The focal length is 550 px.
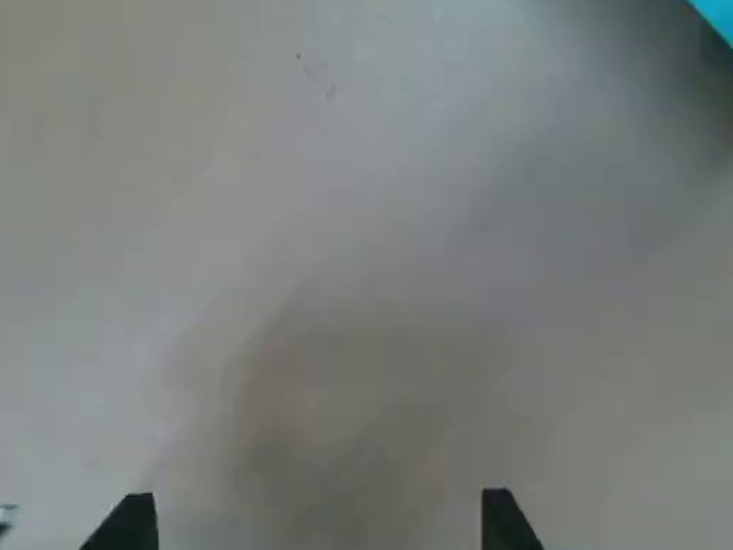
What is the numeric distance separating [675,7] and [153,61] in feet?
0.973

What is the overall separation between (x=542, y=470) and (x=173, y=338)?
0.250 metres

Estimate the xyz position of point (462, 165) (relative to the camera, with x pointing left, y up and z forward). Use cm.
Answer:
(-5.6, 6.3, 32.7)

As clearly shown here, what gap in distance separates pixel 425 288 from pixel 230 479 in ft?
0.594

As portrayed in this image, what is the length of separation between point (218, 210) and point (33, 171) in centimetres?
12.0

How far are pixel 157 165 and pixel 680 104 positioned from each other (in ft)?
1.004

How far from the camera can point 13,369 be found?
0.357 metres

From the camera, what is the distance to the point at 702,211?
1.059ft

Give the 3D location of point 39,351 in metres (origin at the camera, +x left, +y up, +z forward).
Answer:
(0.216, -0.050, 0.355)

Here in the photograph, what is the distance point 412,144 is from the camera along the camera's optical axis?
327mm

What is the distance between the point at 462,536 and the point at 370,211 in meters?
0.219

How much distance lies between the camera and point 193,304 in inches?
13.61

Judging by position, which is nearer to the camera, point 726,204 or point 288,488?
point 726,204

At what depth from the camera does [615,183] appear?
324 mm

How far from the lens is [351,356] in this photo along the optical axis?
0.344 metres

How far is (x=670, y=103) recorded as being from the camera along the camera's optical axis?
1.039ft

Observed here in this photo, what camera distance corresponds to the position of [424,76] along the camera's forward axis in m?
0.322

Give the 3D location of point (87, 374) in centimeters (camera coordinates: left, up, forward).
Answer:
(18.4, -6.5, 35.5)

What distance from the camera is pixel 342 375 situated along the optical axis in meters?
0.346
